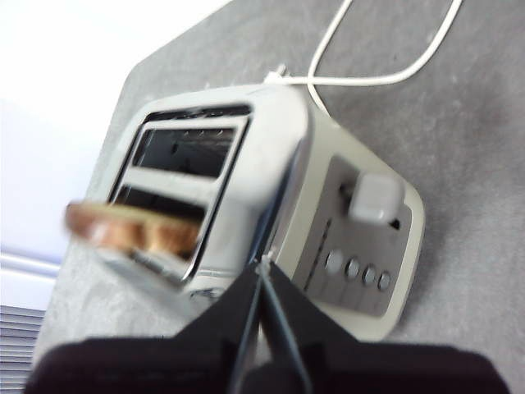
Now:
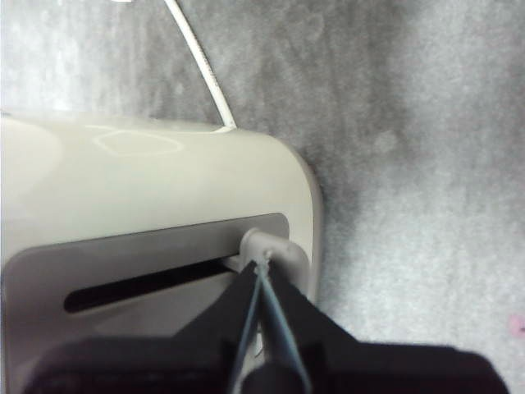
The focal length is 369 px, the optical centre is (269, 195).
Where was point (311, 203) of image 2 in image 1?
[423, 213]
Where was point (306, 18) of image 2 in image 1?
[423, 119]
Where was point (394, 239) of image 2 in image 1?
[473, 246]
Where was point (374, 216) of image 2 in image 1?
[459, 232]
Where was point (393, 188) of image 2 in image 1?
[475, 215]
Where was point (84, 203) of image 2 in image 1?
[351, 148]
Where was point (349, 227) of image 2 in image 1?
[439, 240]
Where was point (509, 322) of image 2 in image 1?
out of view
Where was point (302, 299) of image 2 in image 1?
on the gripper
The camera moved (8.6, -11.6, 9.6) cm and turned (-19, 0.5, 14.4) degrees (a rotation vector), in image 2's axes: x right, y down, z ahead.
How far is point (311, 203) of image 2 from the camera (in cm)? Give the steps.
Same point in image 1: (423, 213)
Lens distortion: small
Without the rotation = (423, 213) rotated by (19, -0.5, -14.4) degrees = (412, 48)
Shift in y = 48 - 203 = -155 px
Pixels from centre = 48 - 195 = -147 px
Depth = (focal length * move down - pixels from centre * move ahead) / shift = (369 * (-11.6) - (-147) * 9.6) / (-155) = (-4280.4 - (-1411.2)) / (-155) = -2869.2 / (-155) = 18.5 cm
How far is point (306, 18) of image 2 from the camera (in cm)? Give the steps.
Same point in image 1: (423, 119)
Lens distortion: small
Without the rotation = (423, 119) rotated by (19, -0.5, -14.4) degrees = (399, -66)
Shift in x = 399 - 306 = 93 px
Pixels from centre = 399 - 269 = 130 px
Depth = (focal length * move right - pixels from centre * move ahead) / shift = (369 * 8.6 - 130 * 9.6) / 93 = (3173.4 - 1248) / 93 = 1925.4 / 93 = 20.7 cm
